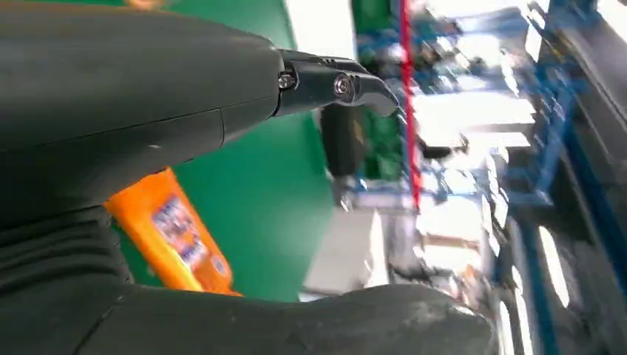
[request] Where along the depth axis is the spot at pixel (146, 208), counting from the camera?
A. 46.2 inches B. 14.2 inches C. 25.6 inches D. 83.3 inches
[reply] B
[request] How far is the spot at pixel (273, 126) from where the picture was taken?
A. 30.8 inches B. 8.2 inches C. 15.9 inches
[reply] A
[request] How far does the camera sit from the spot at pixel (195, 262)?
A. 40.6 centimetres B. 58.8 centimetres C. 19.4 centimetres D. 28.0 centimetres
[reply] A
